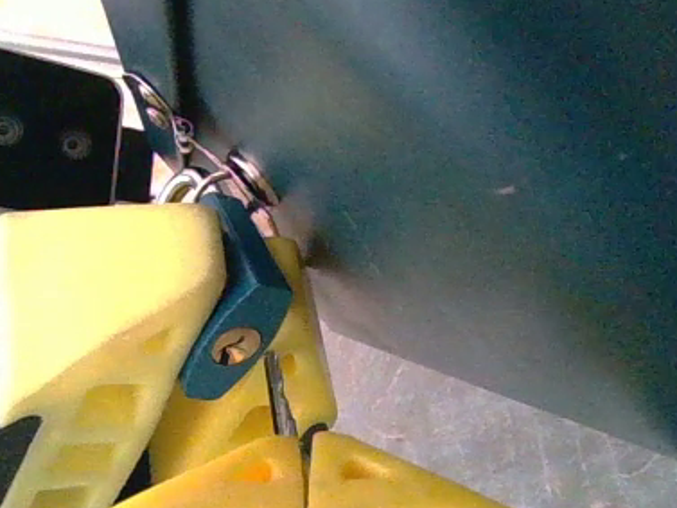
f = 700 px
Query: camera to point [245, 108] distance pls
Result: 0.100 meters
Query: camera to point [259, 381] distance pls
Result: 0.120 meters
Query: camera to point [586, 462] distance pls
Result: 0.221 meters
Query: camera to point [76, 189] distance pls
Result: 0.182 meters
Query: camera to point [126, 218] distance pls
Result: 0.109 meters
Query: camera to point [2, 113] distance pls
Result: 0.171 meters
